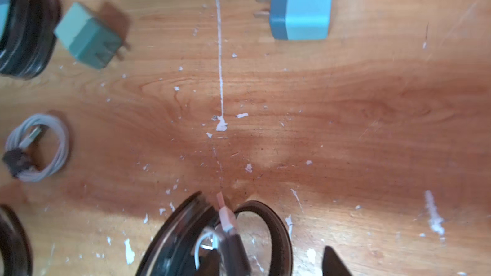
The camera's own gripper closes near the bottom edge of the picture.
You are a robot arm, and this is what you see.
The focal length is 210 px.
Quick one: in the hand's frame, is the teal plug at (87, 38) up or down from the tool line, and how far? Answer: up by 8.1 centimeters
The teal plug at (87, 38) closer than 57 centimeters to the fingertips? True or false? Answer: true
